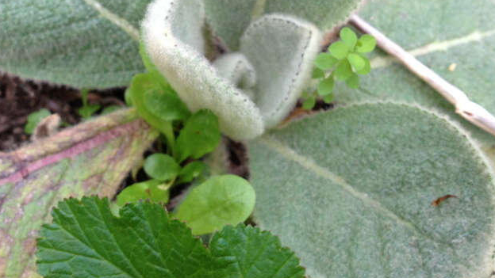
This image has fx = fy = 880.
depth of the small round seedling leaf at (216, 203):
7.4 in
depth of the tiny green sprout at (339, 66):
7.9 in
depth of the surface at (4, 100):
9.5 in
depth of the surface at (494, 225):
6.9 in
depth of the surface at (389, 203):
7.4 in
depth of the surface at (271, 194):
8.0 in
